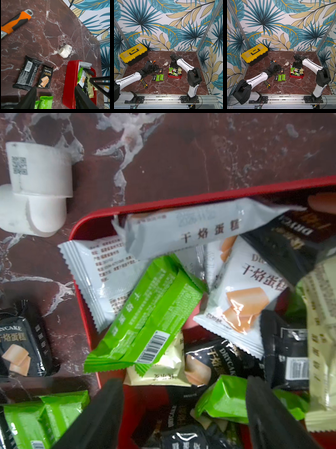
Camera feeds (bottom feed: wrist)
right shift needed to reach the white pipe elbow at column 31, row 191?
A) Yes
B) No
B)
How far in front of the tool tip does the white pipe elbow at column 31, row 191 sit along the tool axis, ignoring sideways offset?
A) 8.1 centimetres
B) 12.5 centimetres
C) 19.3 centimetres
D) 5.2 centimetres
A)
